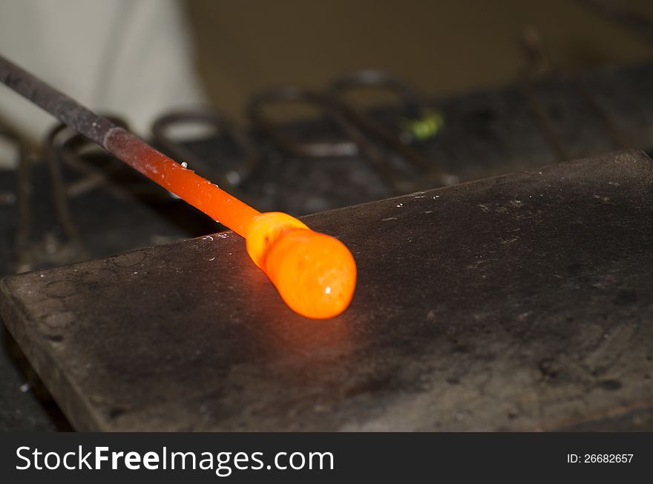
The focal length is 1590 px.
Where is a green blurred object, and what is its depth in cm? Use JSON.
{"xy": [423, 125], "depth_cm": 112.0}
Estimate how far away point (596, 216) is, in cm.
78.3
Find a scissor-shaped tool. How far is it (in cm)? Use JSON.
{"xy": [358, 130], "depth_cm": 112.4}
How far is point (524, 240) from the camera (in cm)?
76.9
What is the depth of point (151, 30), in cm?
132.0
